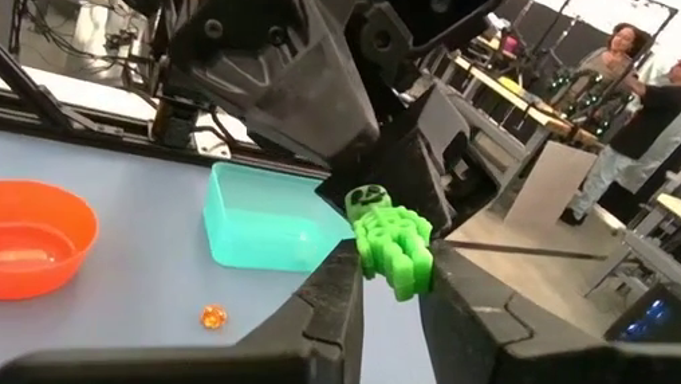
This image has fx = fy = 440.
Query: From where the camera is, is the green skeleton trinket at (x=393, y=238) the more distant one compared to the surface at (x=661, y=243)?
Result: No
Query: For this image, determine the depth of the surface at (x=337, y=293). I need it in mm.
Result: 75
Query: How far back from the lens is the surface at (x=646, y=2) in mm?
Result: 2837
